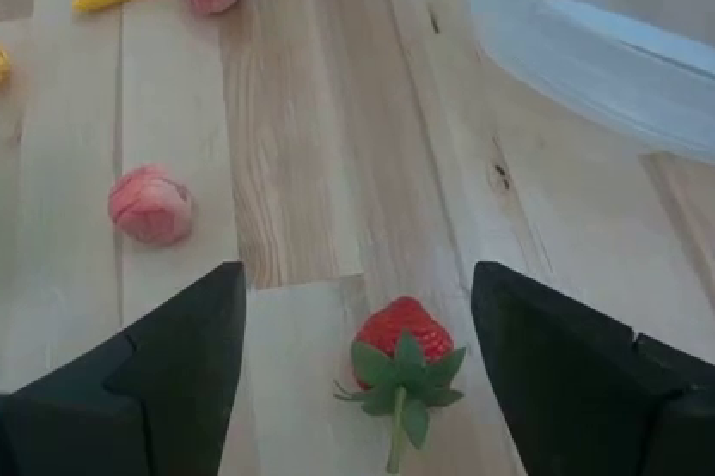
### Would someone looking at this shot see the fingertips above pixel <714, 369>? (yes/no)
yes

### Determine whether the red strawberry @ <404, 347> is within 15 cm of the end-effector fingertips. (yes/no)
yes

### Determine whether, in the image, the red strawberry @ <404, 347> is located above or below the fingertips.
below

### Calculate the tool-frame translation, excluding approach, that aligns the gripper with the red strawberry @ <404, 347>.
1.7 cm to the right, 4.5 cm down

